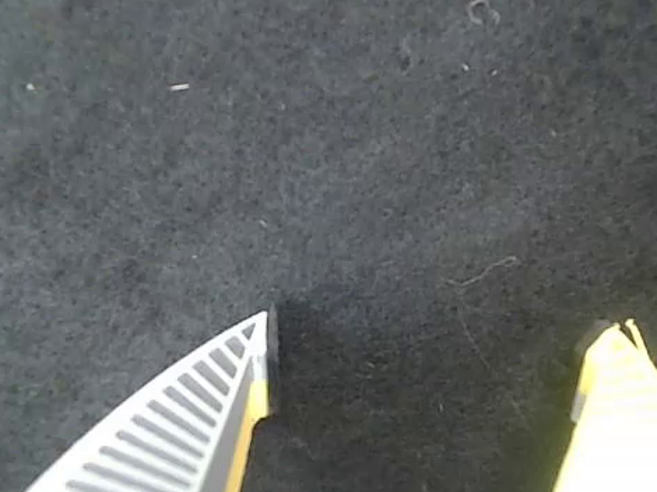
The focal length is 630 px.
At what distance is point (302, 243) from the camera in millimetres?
120

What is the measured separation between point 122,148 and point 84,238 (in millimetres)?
19

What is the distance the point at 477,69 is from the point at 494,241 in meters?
0.032

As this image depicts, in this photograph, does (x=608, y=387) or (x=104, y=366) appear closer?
(x=608, y=387)

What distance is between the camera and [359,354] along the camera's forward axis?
123 millimetres

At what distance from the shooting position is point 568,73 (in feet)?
0.379

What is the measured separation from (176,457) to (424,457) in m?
0.057

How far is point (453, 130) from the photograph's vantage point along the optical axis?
0.383 feet

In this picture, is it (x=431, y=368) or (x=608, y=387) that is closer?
(x=608, y=387)

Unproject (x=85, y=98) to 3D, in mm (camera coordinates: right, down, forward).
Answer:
(-45, -27, 116)

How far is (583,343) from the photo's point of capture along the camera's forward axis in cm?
12.1

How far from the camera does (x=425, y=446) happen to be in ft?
0.413

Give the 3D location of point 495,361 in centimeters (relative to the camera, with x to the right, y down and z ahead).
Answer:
(3.2, 2.2, 12.3)

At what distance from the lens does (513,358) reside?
123mm

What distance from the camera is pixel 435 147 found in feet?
0.385

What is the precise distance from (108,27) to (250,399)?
7.1 cm

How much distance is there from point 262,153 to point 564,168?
0.182 ft

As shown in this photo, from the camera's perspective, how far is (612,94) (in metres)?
0.116

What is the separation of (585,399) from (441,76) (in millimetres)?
62

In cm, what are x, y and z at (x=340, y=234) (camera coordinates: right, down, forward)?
(0.2, -0.2, 11.9)
